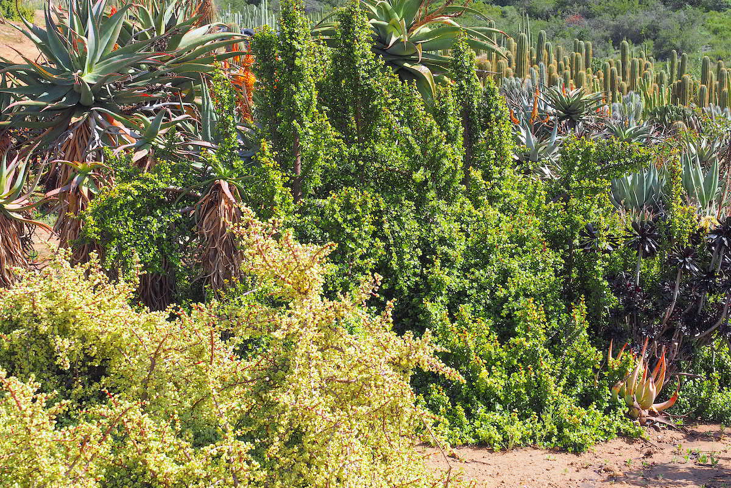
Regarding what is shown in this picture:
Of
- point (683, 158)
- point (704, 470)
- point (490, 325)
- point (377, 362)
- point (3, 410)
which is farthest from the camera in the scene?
point (683, 158)

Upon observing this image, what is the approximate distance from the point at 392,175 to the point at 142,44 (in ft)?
10.3

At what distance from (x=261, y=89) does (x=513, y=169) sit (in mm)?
3360

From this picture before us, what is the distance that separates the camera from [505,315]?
23.5 ft

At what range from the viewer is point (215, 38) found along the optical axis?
8.52 m

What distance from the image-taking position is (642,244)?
6.93m

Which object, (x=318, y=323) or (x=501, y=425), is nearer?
(x=318, y=323)

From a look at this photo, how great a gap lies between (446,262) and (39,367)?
4224mm

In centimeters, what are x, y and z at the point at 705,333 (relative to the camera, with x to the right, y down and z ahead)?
(365, 96, 721)

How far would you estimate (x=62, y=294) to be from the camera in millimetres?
4082

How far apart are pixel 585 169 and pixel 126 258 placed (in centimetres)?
548

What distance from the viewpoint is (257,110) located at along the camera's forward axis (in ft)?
24.4

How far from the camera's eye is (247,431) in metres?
4.12

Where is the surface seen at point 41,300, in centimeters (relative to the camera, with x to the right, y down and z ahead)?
(-198, 35, 410)

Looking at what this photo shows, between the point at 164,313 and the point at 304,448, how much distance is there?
1.38 m

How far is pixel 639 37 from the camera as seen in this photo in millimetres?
41750

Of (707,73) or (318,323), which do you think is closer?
(318,323)

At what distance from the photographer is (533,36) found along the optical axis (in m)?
36.9

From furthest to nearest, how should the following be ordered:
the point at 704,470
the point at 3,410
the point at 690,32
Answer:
1. the point at 690,32
2. the point at 704,470
3. the point at 3,410

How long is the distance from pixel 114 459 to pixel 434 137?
16.2 feet

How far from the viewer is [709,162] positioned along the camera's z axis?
12922 mm

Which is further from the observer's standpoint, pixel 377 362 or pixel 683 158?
pixel 683 158

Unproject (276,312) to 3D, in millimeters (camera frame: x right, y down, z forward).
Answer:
(-589, 453, 4461)
